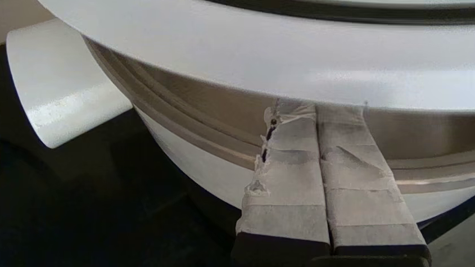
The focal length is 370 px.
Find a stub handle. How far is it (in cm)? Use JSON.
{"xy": [61, 82], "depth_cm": 18.0}
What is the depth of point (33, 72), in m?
0.180
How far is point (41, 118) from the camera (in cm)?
17.5
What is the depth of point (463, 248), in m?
0.233
